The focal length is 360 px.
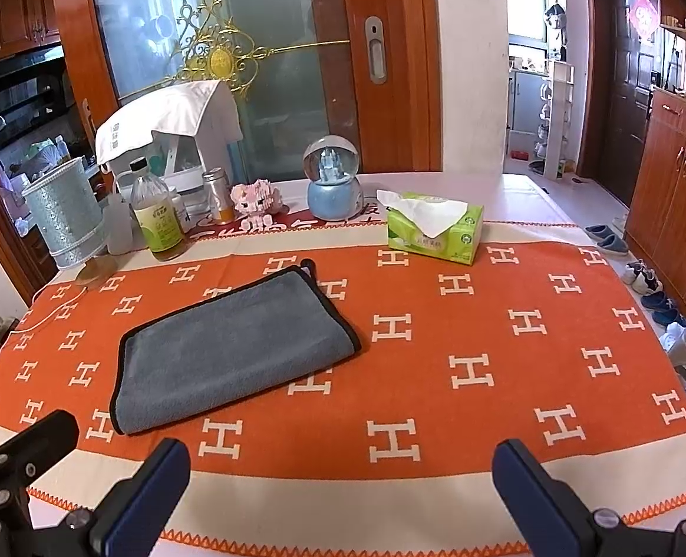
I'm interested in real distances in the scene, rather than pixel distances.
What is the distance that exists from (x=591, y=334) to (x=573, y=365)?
6.8 centimetres

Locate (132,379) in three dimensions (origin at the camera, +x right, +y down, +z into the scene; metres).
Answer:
(-0.264, 0.117, 0.383)

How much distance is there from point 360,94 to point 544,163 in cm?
258.7

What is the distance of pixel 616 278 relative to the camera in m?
0.462

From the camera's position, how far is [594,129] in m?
2.397

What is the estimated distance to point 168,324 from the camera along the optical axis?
458 mm

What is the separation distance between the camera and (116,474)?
290mm

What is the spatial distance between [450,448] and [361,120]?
2.406 feet

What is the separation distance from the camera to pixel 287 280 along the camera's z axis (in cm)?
50.1

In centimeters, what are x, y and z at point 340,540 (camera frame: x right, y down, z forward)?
(-0.1, 21.1, 23.7)

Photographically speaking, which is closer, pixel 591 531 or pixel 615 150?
pixel 591 531

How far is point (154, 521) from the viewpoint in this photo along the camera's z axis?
0.238ft

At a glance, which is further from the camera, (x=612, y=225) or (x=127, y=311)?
(x=612, y=225)

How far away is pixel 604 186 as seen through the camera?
2.510 meters

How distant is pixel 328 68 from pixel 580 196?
250.4cm

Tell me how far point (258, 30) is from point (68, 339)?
74.8 centimetres

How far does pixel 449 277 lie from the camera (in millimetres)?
494

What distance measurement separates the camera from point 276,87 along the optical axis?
2.515 ft

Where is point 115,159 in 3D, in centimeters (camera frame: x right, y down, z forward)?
(-51.8, -29.7, 68.6)

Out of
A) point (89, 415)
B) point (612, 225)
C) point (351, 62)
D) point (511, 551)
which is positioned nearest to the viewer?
point (511, 551)

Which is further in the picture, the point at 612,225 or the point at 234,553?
the point at 612,225

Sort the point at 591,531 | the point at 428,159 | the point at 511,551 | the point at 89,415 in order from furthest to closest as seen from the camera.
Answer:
1. the point at 428,159
2. the point at 89,415
3. the point at 511,551
4. the point at 591,531

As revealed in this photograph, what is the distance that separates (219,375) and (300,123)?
67.8 centimetres
